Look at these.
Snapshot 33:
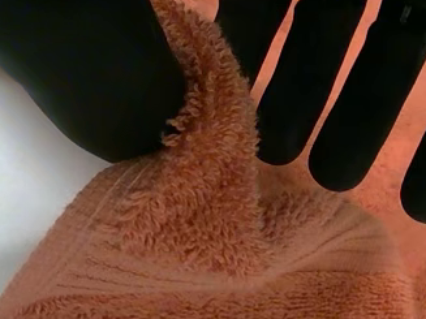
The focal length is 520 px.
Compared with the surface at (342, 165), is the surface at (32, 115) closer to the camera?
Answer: No.
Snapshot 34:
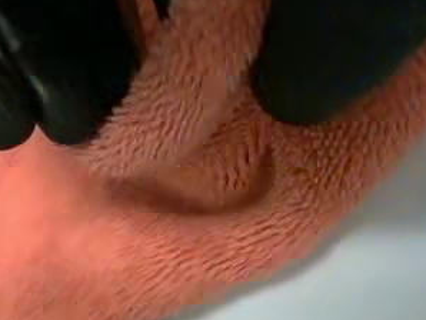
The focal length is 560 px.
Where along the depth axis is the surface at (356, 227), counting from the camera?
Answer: 131 millimeters.
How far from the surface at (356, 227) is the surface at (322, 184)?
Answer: 13 millimeters.
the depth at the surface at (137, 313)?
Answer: 145 millimeters.
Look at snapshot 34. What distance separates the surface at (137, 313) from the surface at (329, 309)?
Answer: 48 millimeters.
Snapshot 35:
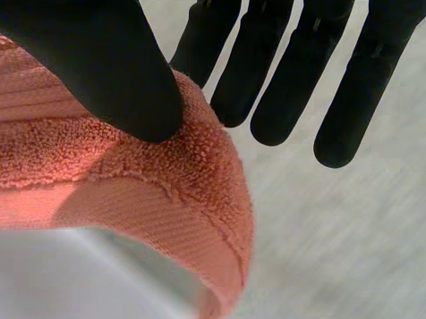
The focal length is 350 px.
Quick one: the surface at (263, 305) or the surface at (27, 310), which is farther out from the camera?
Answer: The surface at (263, 305).
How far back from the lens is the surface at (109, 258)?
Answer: 619 millimeters.
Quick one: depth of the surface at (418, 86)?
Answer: 464 millimeters.
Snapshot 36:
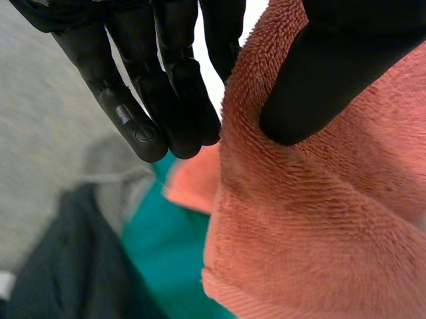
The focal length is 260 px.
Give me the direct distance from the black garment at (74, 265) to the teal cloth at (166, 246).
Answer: 95 millimeters.
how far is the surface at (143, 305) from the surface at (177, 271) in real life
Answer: 47 millimeters.
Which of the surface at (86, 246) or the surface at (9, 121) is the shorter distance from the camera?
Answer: The surface at (86, 246).
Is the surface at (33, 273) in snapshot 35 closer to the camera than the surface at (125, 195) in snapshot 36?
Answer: No.
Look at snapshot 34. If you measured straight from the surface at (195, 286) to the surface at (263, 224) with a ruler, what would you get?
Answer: 23 millimeters.
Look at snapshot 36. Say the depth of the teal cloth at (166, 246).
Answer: 270 millimeters.
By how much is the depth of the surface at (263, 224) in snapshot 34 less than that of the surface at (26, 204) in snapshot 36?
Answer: 426 millimeters.
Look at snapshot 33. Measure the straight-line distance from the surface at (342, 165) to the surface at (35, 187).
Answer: 99 millimeters.
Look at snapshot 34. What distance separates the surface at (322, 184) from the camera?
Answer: 127 millimeters.
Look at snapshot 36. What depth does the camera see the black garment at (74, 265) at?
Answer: 264 millimeters.
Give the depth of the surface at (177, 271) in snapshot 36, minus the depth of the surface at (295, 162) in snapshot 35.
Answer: -275 millimeters.
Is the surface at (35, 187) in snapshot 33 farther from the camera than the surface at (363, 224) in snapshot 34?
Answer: Yes.
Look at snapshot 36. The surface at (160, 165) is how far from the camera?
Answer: 348 millimeters.
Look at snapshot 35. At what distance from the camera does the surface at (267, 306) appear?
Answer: 542 millimeters.
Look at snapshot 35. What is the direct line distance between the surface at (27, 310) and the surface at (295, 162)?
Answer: 405 millimeters.
